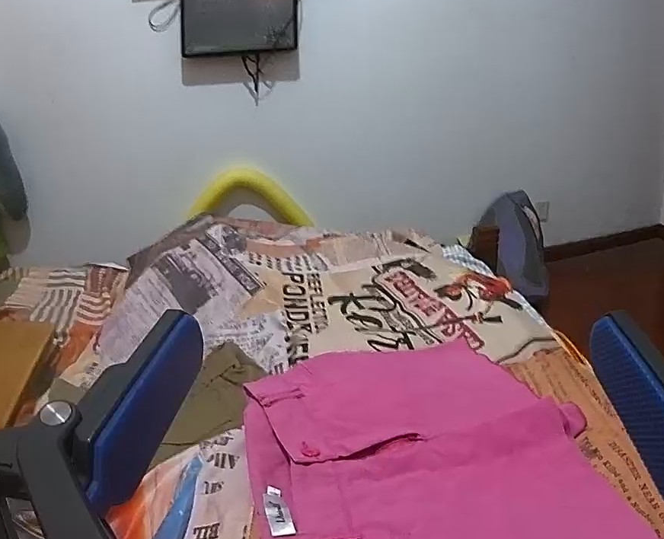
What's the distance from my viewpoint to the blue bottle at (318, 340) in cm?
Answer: no blue bottle in view
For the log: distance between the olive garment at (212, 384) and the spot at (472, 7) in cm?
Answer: 160.5
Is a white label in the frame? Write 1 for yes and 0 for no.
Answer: 1
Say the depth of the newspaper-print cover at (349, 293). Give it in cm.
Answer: 83.7
